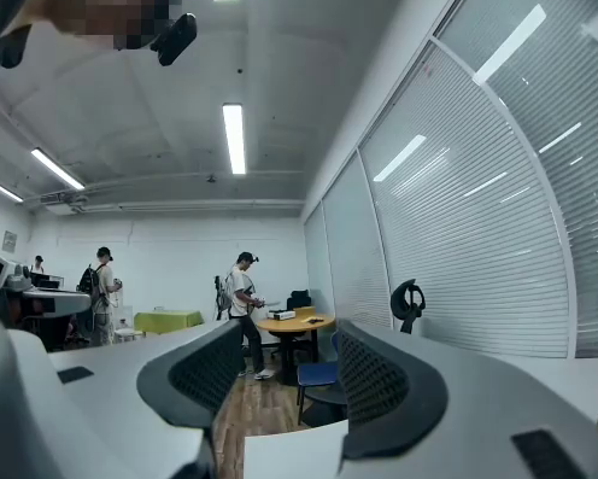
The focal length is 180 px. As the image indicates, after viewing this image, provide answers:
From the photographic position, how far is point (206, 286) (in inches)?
122.21

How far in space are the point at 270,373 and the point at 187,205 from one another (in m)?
3.019

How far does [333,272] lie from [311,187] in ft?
4.765

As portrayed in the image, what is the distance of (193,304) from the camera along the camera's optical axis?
9.741 ft

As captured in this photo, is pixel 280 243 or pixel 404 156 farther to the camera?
pixel 280 243

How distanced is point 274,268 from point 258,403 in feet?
7.510

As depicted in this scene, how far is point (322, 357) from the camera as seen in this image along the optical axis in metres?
2.502

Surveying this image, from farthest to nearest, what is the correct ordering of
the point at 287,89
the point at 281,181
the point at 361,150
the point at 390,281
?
the point at 281,181 > the point at 287,89 > the point at 361,150 > the point at 390,281

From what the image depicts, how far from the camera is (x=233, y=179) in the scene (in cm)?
364.1

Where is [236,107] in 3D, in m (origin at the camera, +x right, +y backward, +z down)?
(-0.585, -1.467, -1.263)

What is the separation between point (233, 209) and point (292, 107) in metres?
2.213

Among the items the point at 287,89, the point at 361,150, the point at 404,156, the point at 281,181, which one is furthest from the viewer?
the point at 281,181

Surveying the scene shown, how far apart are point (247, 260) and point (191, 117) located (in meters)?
2.389

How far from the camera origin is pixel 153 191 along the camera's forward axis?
3231mm

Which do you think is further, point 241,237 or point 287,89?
point 241,237

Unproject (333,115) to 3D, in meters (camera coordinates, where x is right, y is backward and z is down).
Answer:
(0.436, -1.969, -1.515)

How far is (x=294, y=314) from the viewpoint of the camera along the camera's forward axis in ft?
7.724

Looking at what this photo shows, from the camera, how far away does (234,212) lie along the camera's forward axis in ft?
11.712

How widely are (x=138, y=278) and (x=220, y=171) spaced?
2635 millimetres

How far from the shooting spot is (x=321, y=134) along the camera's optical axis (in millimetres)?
2389

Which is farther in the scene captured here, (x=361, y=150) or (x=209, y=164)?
(x=209, y=164)

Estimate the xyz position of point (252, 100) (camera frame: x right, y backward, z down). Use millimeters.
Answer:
(-631, -2138, -1943)

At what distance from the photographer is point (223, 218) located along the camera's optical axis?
137.41 inches
